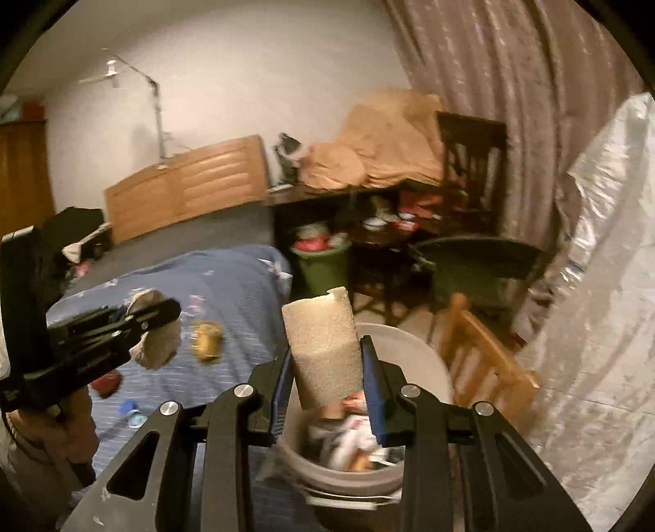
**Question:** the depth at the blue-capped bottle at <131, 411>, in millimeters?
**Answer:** 278

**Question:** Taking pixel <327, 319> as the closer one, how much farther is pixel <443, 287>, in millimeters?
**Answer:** 807

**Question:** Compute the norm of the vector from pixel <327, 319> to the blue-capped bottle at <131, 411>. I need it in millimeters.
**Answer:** 416

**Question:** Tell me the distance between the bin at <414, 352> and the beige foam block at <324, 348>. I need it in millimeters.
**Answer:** 308

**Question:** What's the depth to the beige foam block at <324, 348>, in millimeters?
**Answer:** 111

